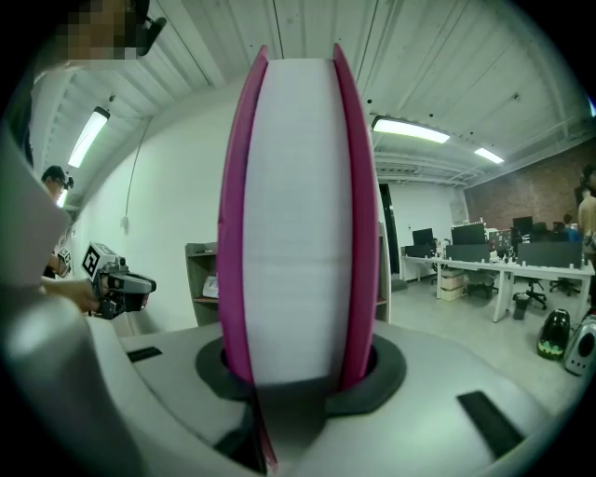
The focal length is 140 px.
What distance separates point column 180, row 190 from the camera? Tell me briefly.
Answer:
Maybe 0.71 metres.
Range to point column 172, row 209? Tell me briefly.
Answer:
It's about 0.71 metres away.
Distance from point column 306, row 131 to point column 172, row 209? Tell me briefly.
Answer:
The distance is about 1.05 metres.
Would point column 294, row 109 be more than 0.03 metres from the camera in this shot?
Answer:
yes
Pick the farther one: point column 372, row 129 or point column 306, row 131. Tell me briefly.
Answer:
Point column 372, row 129 is deeper.
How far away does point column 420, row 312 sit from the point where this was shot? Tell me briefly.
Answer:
The camera is 1.81 metres from point column 420, row 312.
